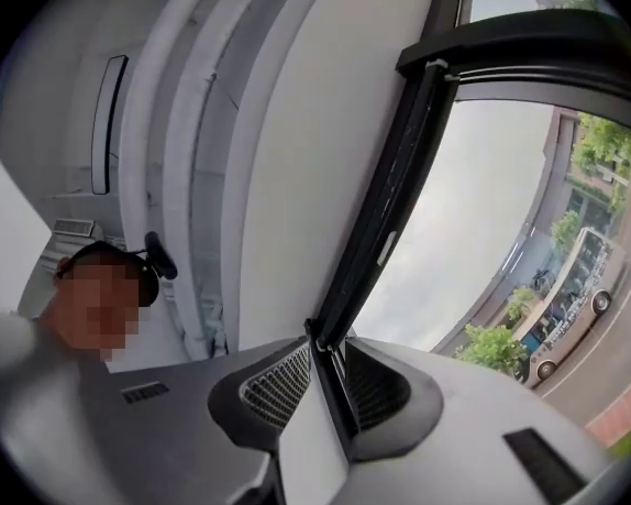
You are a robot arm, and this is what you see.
> the depth at point column 346, row 249? Answer in cm. Answer in JSON.
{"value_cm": 44.5}
> Based on this photo, what's the distance between point column 438, row 133 and the thin black bar at pixel column 382, row 226? Answer in cm. Answer in JSON.
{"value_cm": 19.6}
> What's the z-distance of the thin black bar at pixel column 382, row 226 from the camera? Answer in cm. Answer in JSON.
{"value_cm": 31.0}
> Which is nearer to us in this shot, point column 350, row 295 or point column 438, row 133? Answer in JSON.
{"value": "point column 438, row 133"}
> camera-to-point column 203, row 313 minus camera-to-point column 295, row 233? Answer in cm. Answer in JSON.
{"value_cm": 33.2}
> How far away from the viewer does point column 384, row 128 sit? Answer in cm. Answer in JSON.
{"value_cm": 31.3}
